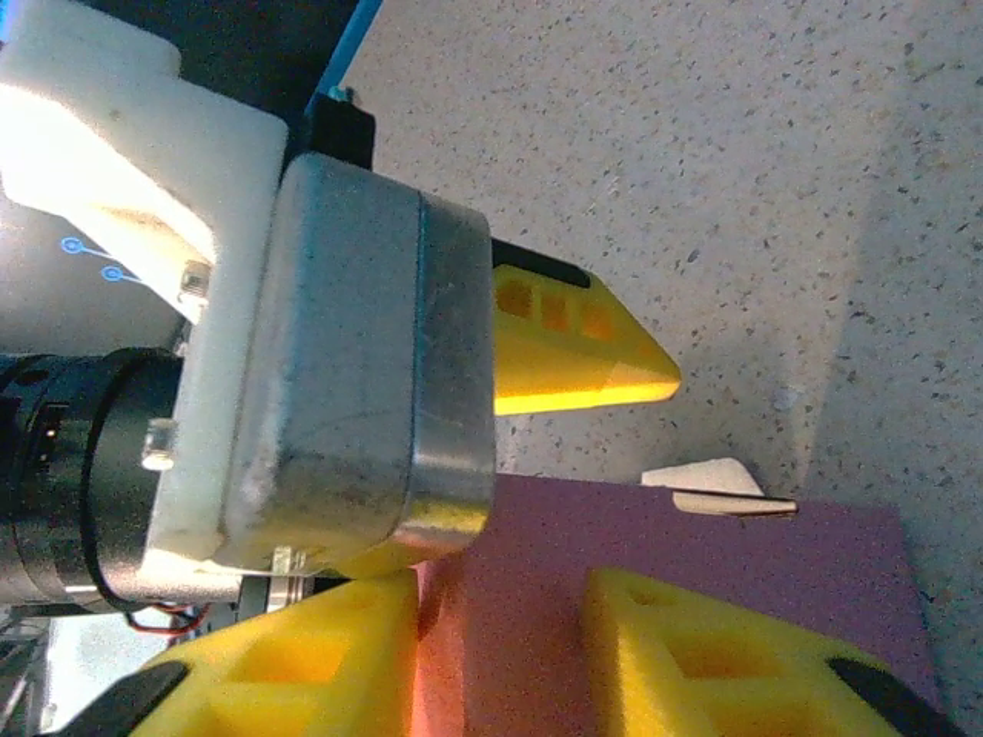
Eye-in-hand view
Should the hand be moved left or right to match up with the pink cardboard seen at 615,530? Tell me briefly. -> From the hand's current position, the pink cardboard seen at 615,530 is to the right.
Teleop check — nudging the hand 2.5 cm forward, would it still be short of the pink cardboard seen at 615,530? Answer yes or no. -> No
